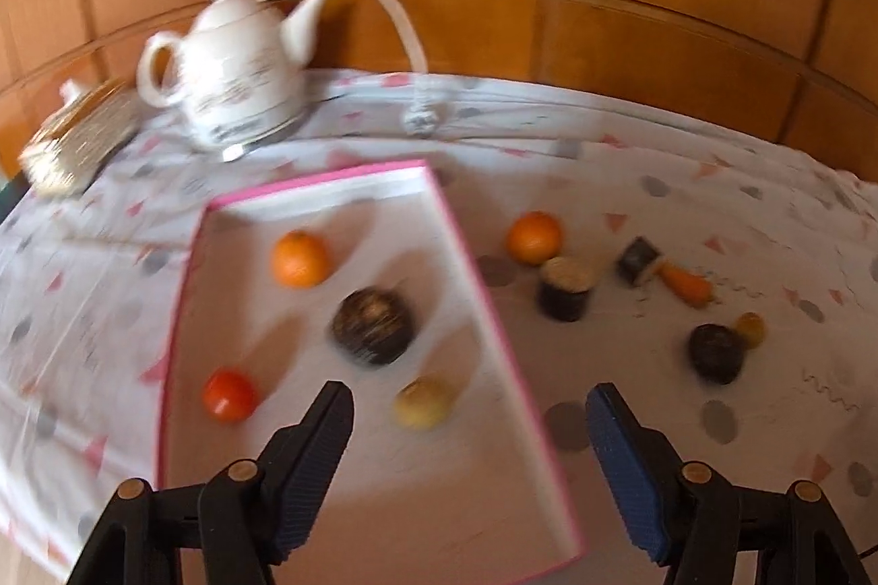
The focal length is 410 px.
If the dark knobbly fruit at (372, 325) were pushed directly away from the white teapot, would it move to the right or left in the image?
[1] left [2] right
[2] right

Suppose the dark knobbly fruit at (372, 325) stays put and the dark cut cylinder at (565, 288) gets nudged away from it. Seen from the camera, does the dark cut cylinder at (565, 288) slide right or left?
[1] right [2] left
[1] right

If this photo were placed immediately to the left of another photo, would the white teapot be closer to the join than to this photo's outer edge?
[1] no [2] yes
[1] no

To focus on the dark knobbly fruit at (372, 325) instead of the white teapot, should a photographer set the lens farther or nearer?
[1] farther [2] nearer
[2] nearer

For an observer way out past the white teapot and the dark round fruit at (715, 350), facing the camera, which would be the foreground object, the white teapot or the dark round fruit at (715, 350)?
[1] the dark round fruit [2] the white teapot
[2] the white teapot

To move the red tomato at (230, 396) toward the frame edge it is already nearest, should the wrist yaw left or right?
[1] left [2] right
[2] right

